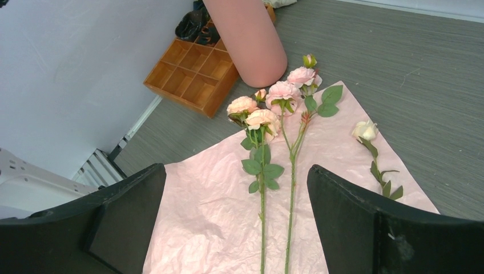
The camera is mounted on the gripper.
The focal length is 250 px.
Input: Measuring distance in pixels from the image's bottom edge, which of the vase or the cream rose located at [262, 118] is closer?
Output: the cream rose
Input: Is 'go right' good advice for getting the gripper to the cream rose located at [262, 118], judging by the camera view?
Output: yes
